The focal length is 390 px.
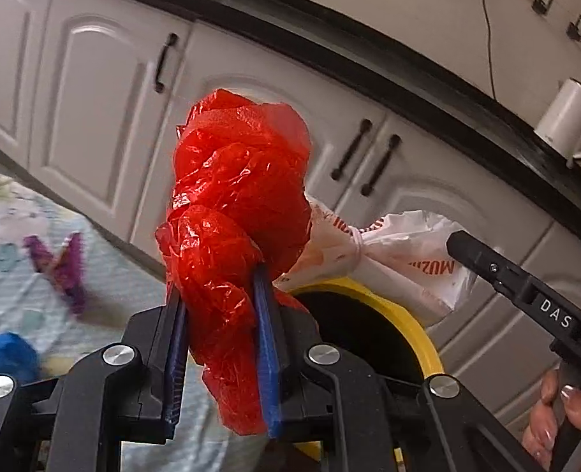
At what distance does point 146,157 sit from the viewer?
812 millimetres

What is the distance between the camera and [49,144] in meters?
0.878

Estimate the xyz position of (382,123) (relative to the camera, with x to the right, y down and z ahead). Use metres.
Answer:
(0.164, -0.187, 0.647)

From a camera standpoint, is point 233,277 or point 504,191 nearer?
point 233,277

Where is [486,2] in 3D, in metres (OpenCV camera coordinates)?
(0.615, -0.644, 0.903)

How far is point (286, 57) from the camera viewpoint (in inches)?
24.89

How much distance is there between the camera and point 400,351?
0.528 metres

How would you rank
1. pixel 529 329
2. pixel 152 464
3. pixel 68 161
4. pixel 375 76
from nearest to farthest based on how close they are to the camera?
pixel 152 464 < pixel 375 76 < pixel 529 329 < pixel 68 161

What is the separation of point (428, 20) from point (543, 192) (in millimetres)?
674

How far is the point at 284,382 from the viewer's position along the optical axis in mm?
82

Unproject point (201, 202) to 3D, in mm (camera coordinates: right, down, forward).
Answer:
(-30, -11, 129)

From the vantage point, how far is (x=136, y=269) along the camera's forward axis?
0.330m

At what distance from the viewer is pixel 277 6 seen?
0.909m

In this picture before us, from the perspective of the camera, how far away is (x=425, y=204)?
2.284 feet

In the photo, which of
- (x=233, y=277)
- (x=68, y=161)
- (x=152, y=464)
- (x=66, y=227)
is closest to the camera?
(x=233, y=277)

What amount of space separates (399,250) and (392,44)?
3.393 feet

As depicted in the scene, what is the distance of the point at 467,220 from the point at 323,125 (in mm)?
324

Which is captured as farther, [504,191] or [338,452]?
[504,191]

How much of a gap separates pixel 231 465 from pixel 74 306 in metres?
0.169

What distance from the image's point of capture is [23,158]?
0.933 m

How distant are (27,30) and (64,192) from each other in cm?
46.0

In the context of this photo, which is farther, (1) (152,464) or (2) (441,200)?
(2) (441,200)

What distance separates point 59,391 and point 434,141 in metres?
0.668
